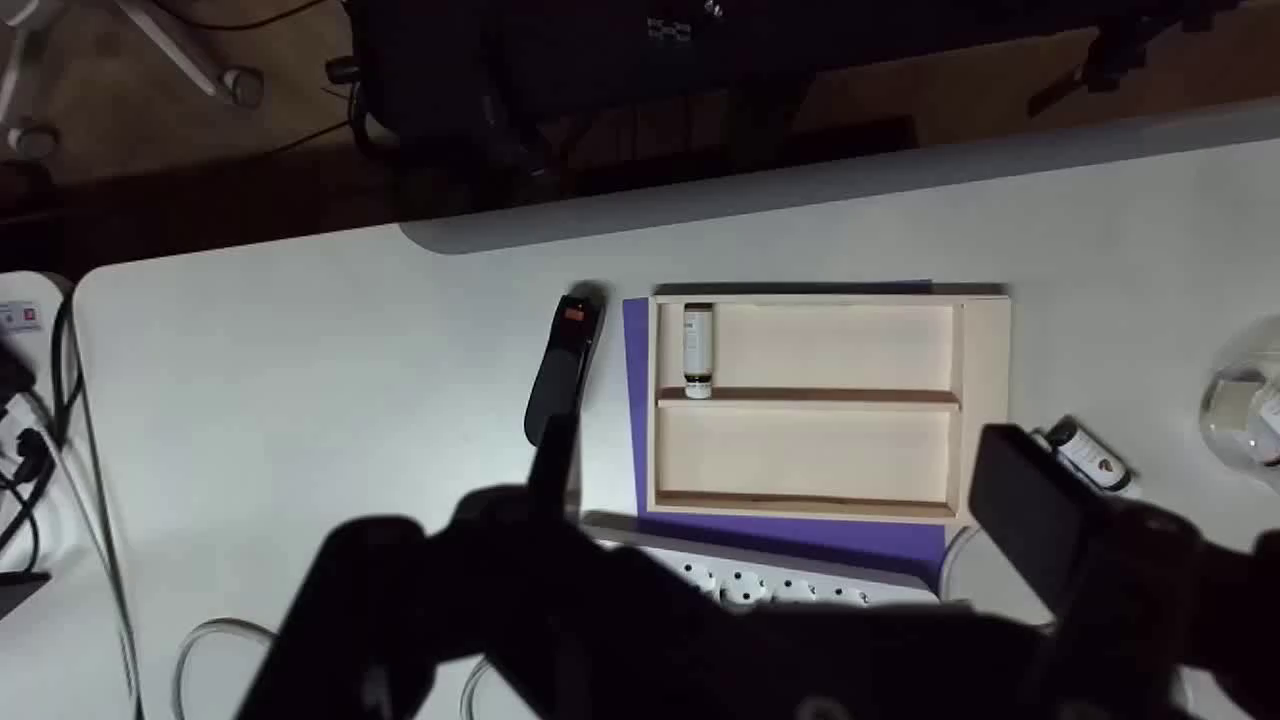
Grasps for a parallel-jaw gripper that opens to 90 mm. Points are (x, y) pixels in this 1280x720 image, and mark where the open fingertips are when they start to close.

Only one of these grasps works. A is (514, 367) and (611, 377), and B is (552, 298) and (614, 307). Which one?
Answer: A

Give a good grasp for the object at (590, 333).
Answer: [[533, 356], [596, 371]]

